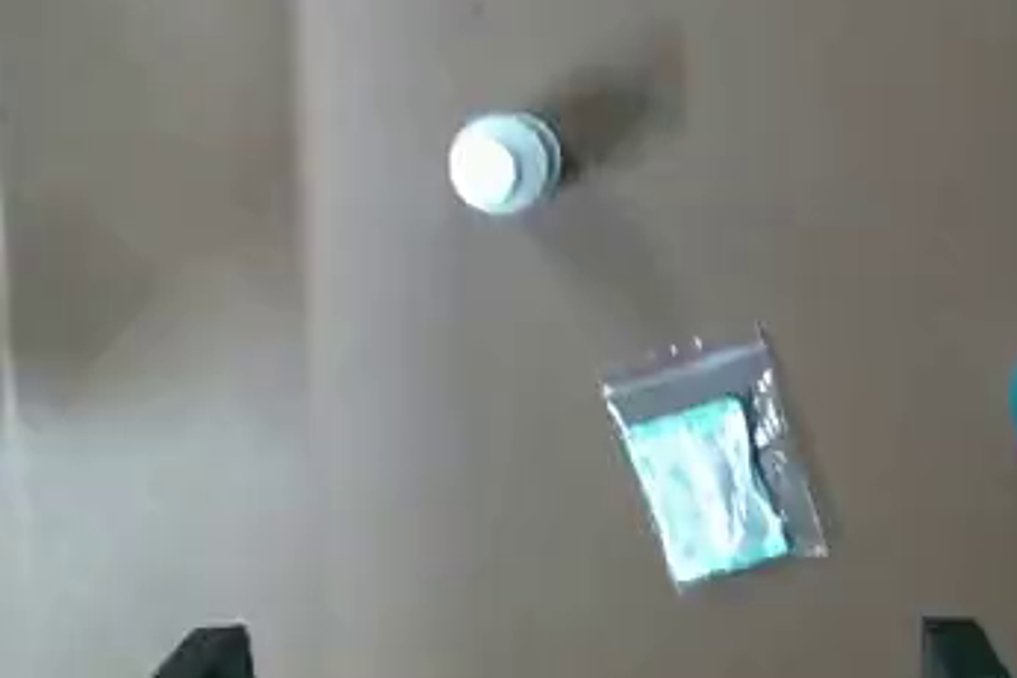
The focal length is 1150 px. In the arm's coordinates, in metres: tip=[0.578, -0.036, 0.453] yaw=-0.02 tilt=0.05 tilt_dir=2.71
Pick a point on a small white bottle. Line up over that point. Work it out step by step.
Small white bottle: pixel (508, 154)
Spot straight below the gripper: (682, 254)
Gap right in the picture ≈ -0.073 m
Gap up in the picture ≈ 0.056 m
Picture right, in the arm's axes = (cos(yaw), sin(yaw)) = (cos(-0.02), sin(-0.02)) = (1.000, -0.020)
Picture up, in the arm's axes = (-sin(yaw), cos(yaw)) = (0.020, 1.000)
Move = gap right · picture right + gap up · picture up = -0.073 · (1.000, -0.020) + 0.056 · (0.020, 1.000) = (-0.072, 0.057) m
New position = tip + move = (0.578, -0.036) + (-0.072, 0.057) = (0.506, 0.021) m
Length of the move = √((-0.072)² + 0.057²) = 0.092 m
Lined up before the move (within 0.02 m)? 0.092 ≥ 0.02, so no
